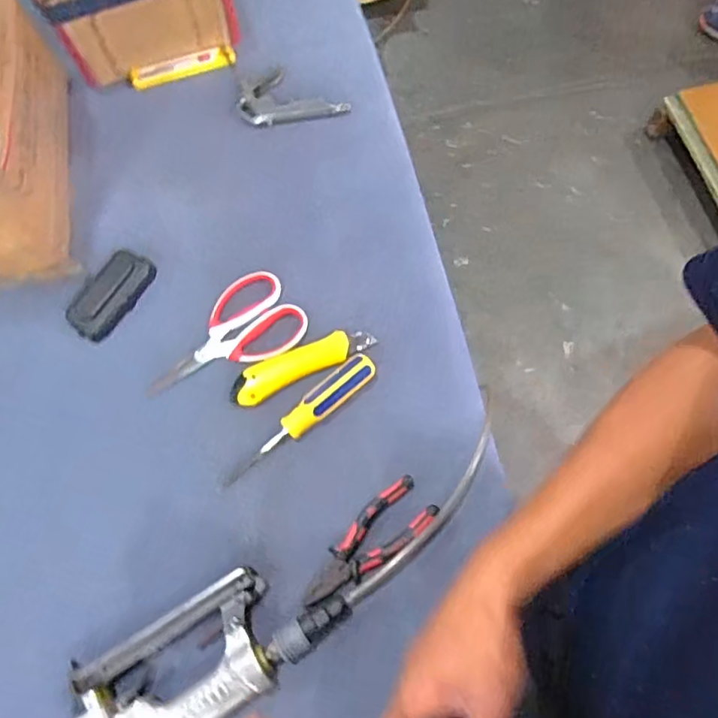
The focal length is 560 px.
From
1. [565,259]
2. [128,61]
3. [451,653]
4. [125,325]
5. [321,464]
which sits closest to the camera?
[451,653]

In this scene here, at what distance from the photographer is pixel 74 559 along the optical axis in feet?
1.85

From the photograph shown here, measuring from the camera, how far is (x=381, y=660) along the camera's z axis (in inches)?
21.04

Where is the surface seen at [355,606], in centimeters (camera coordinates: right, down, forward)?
(-0.3, 23.7, 54.1)

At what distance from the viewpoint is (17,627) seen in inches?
21.15

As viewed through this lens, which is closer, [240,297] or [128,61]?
[240,297]

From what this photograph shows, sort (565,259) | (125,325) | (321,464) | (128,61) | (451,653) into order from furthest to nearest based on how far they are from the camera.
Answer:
(565,259) > (128,61) > (125,325) > (321,464) > (451,653)

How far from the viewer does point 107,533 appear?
572mm

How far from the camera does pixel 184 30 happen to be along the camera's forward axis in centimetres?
74.5

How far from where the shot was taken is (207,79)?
0.74m

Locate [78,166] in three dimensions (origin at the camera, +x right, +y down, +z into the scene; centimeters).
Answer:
(-33.5, -23.0, 67.4)

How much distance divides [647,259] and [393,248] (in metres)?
1.08

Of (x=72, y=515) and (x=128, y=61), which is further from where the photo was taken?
(x=128, y=61)

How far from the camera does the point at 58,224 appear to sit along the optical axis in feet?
2.04

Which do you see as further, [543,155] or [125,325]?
[543,155]

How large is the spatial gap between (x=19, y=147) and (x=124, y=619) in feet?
1.55

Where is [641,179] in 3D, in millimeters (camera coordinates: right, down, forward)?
(771, -492, 1543)

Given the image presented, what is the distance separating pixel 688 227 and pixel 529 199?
41.4 centimetres

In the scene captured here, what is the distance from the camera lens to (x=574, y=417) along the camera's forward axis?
132.0cm

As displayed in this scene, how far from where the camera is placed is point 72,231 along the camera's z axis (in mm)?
648

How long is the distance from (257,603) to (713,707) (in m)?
0.38

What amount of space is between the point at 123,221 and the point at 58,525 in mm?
339

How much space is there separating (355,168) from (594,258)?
1.01 m
